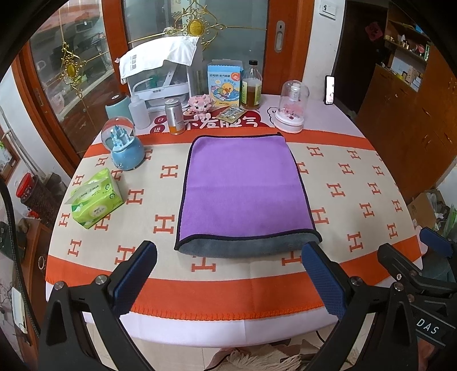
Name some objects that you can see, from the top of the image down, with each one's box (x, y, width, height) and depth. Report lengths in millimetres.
- white towel: [119, 36, 80, 48], 420 mm
- blue cartoon box: [207, 59, 36, 48], 535 mm
- brown liquid bottle: [241, 60, 21, 50], 537 mm
- smartphone: [324, 75, 10, 30], 627 mm
- white plastic bottle: [129, 94, 22, 35], 504 mm
- pink toy figurine: [189, 94, 25, 26], 544 mm
- silver beverage can: [165, 98, 20, 36], 456 mm
- blue snow globe: [101, 116, 44, 55], 379 mm
- purple towel: [175, 134, 147, 123], 395 mm
- green tissue pack: [65, 168, 59, 61], 324 mm

